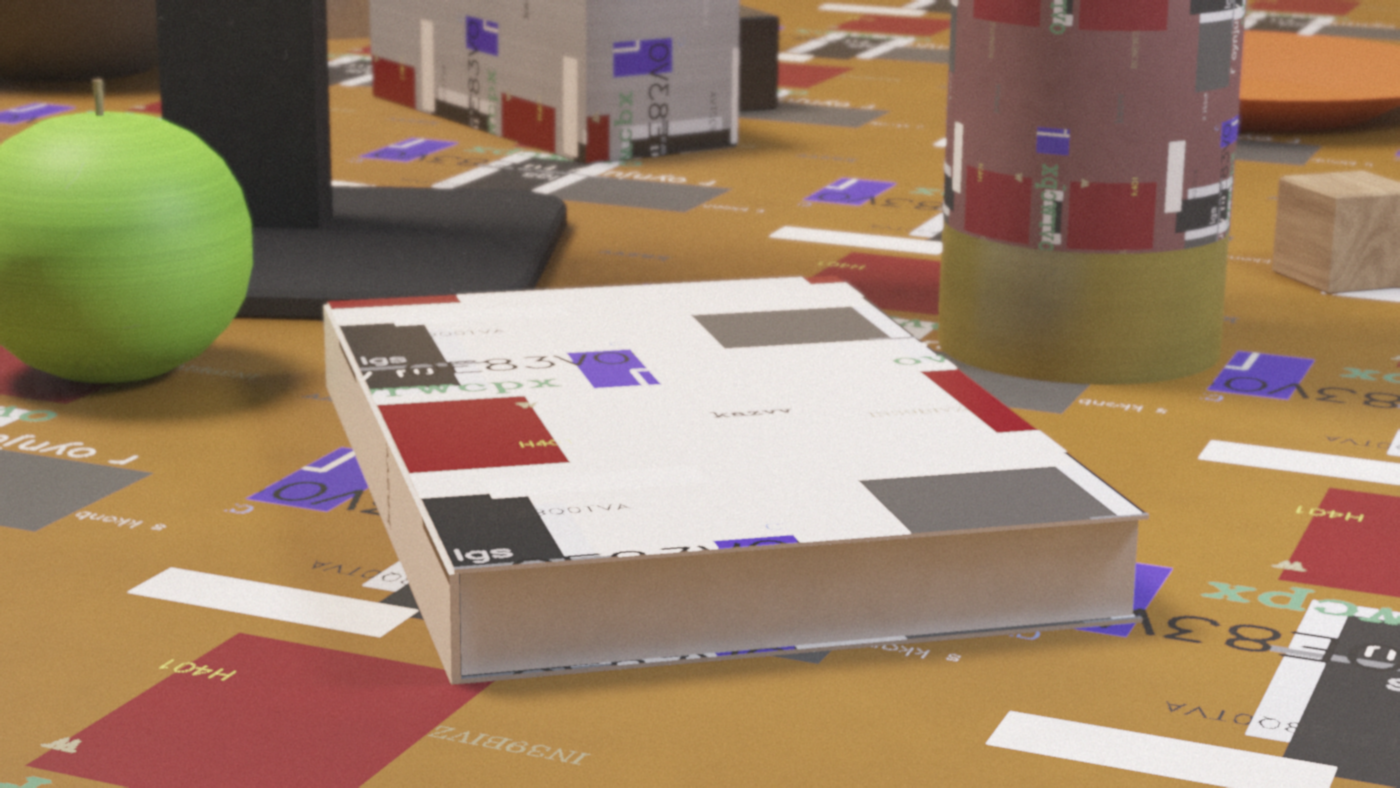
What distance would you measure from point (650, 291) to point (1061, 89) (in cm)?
13.4

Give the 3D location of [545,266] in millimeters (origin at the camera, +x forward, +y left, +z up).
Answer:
(867, 54, 44)

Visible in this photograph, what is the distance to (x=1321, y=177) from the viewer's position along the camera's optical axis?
2.853 feet

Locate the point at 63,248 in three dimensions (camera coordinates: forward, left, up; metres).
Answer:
(0.688, 0.176, 0.040)

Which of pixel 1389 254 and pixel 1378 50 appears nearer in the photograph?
pixel 1389 254

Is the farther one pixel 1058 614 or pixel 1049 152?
pixel 1049 152

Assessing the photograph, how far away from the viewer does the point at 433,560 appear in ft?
1.75

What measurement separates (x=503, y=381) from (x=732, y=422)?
0.223 ft

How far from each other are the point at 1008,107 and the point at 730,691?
270 mm

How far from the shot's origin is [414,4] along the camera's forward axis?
1.16 m

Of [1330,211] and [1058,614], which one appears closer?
[1058,614]

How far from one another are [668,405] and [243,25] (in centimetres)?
31.1

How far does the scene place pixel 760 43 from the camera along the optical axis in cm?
117.6

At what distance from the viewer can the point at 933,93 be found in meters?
1.24

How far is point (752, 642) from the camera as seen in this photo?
1.760 feet

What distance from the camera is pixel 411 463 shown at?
57.9 cm

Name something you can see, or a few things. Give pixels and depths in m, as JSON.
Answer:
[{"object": "block", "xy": [1338, 231], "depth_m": 0.845}]

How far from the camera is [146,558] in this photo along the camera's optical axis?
0.59 m
